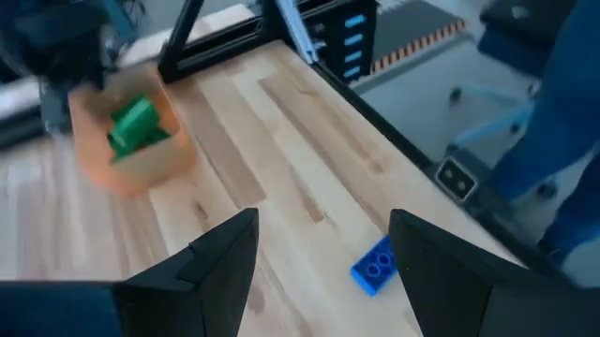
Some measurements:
Q: Please say distance from gripper finger tip until the small blue studded plastic brick.
[A] 11 centimetres [B] 22 centimetres [C] 5 centimetres
A: [B] 22 centimetres
